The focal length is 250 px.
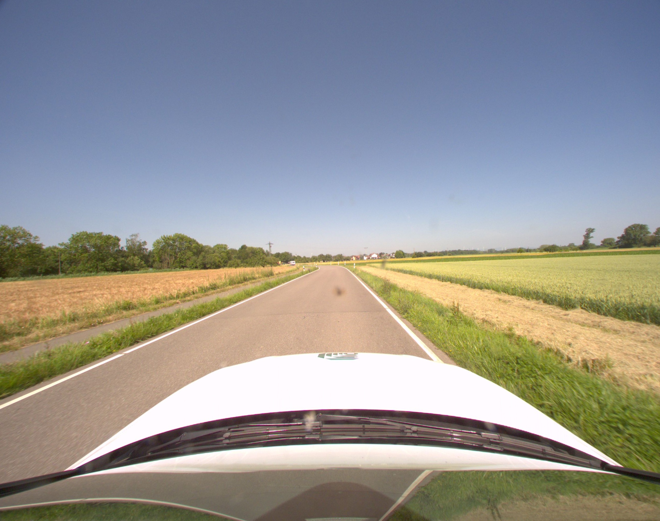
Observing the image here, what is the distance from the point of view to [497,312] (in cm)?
838

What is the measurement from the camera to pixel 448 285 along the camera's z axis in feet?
55.2

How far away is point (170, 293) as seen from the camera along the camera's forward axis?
13.9 metres

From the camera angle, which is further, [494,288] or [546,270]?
[546,270]

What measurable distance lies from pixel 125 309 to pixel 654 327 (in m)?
17.6

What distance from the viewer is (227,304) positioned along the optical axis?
9.56m

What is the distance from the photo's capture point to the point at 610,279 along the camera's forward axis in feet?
44.0

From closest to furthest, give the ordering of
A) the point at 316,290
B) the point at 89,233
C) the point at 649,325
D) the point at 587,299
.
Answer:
the point at 649,325 → the point at 587,299 → the point at 316,290 → the point at 89,233

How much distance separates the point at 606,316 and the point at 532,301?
9.16 ft

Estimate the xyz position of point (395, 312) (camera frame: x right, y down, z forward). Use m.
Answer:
(1.77, 1.53, 7.18)

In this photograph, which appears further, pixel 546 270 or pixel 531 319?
pixel 546 270

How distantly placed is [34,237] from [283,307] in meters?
92.9

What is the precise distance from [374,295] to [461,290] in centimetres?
699

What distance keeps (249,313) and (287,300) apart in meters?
2.37

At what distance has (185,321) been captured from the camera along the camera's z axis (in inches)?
281

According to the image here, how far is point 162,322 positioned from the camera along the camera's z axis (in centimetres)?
651

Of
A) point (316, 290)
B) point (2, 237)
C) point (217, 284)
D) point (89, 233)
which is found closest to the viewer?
point (316, 290)

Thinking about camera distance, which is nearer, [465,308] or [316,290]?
[465,308]

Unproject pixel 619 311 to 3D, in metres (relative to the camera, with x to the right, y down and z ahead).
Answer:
(8.38, 1.53, 7.27)

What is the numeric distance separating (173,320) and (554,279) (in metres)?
18.9

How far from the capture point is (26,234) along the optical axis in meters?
62.7

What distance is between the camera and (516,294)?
11599mm

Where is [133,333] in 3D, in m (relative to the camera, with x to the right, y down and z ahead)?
(-4.36, 1.61, 5.37)
